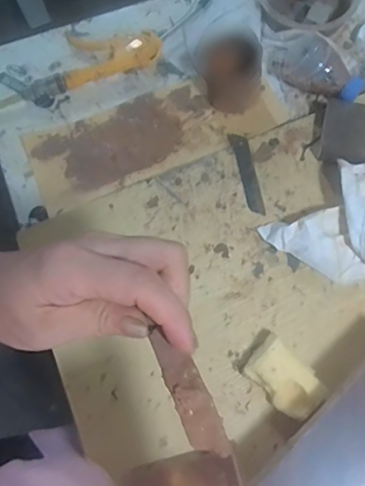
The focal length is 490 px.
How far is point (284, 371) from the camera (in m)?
0.44
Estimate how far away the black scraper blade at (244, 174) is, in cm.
54.7
